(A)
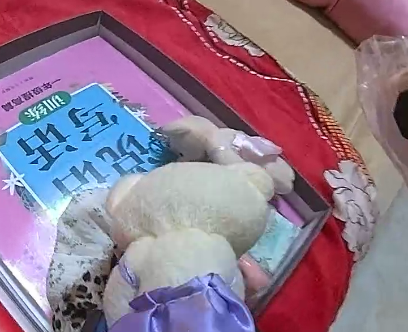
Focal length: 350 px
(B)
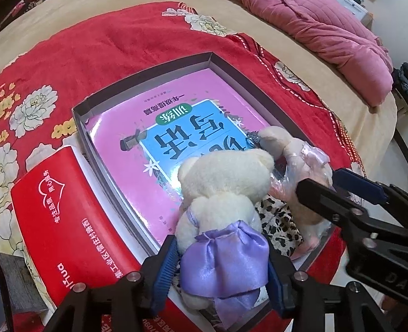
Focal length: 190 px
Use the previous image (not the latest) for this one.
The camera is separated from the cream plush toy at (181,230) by 10.7 cm.
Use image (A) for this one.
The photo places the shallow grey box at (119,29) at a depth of 33.1 cm.
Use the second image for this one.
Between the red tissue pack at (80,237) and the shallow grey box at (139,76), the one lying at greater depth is the shallow grey box.
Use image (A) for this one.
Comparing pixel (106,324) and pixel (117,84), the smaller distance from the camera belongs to pixel (106,324).
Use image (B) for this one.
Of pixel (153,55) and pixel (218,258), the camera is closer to pixel (218,258).
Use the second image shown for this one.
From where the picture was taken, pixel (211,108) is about 25.0 cm away.
